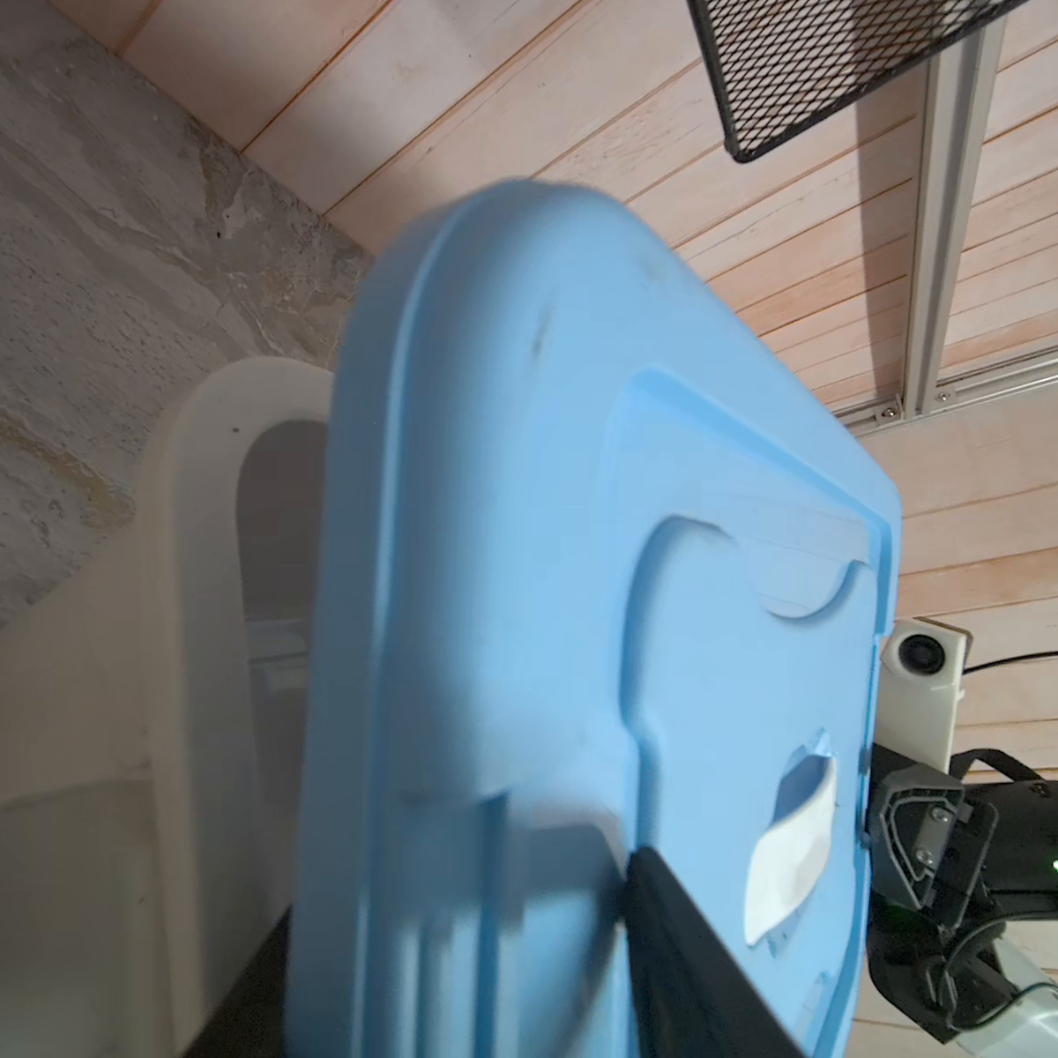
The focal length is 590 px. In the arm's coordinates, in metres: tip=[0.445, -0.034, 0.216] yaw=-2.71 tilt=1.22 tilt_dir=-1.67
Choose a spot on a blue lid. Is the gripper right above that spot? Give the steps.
Blue lid: at (607, 589)
Where the gripper would land: (481, 889)
Gap right in the picture: about -0.016 m (measured parallel to the ground, though from here the point appears right of the landing spot)
Gap up in the picture: about 0.034 m
Picture right, in the arm's axes = (cos(yaw), sin(yaw)) = (cos(-2.71), sin(-2.71)) = (-0.908, -0.418)
Picture up, in the arm's axes = (-sin(yaw), cos(yaw)) = (0.418, -0.908)
Move = gap right * picture right + gap up * picture up = -0.016 * (-0.908, -0.418) + 0.034 * (0.418, -0.908) = (0.029, -0.024) m
New position = tip + move = (0.445, -0.034) + (0.029, -0.024) = (0.474, -0.058) m
Distance to move = sqrt(0.029^2 + (-0.024)^2) = 0.038 m
Lined up (within 0.02 m)? 0.038 >= 0.02, so no
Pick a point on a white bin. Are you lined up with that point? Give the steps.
White bin: at (95, 835)
Where the gripper would land: (481, 889)
Gap right in the picture: about -0.036 m
Gap up in the picture: about 0.008 m
Picture right, in the arm's axes = (cos(yaw), sin(yaw)) = (cos(-2.71), sin(-2.71)) = (-0.908, -0.418)
Picture up, in the arm's axes = (-sin(yaw), cos(yaw)) = (0.418, -0.908)
Move = gap right * picture right + gap up * picture up = -0.036 * (-0.908, -0.418) + 0.008 * (0.418, -0.908) = (0.036, 0.008) m
New position = tip + move = (0.445, -0.034) + (0.036, 0.008) = (0.481, -0.026) m
Distance to move = sqrt(0.036^2 + 0.008^2) = 0.037 m
Lined up (within 0.02 m)? 0.037 >= 0.02, so no
